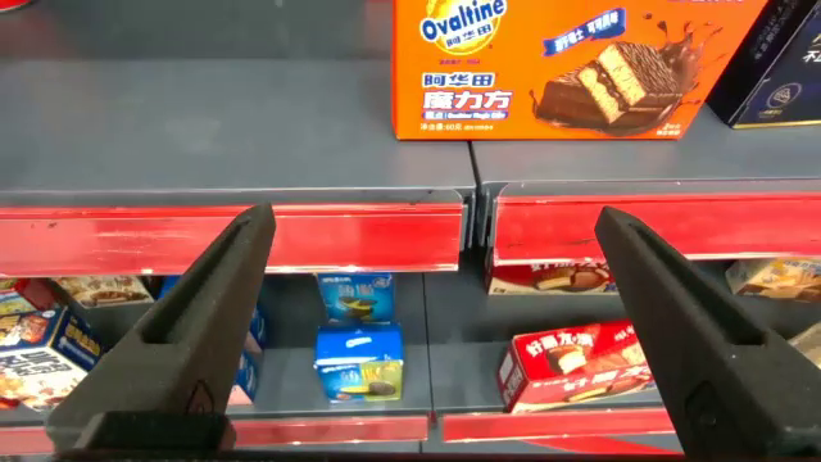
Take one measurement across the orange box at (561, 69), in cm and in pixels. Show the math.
Physical span: about 17.2 cm
Endpoints: (393, 69), (721, 69)
Span in pixels = 721 - 393 = 328 px
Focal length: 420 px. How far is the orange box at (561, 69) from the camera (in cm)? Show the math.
Distance = focal length * physical span / span in pixels = 420 * 17.2 / 328 = 22.0 cm
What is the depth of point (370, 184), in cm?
23.4
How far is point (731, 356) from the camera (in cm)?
7.4
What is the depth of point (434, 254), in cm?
24.5
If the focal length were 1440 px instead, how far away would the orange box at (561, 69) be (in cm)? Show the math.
Distance = focal length * physical span / span in pixels = 1440 * 17.2 / 328 = 75.5 cm
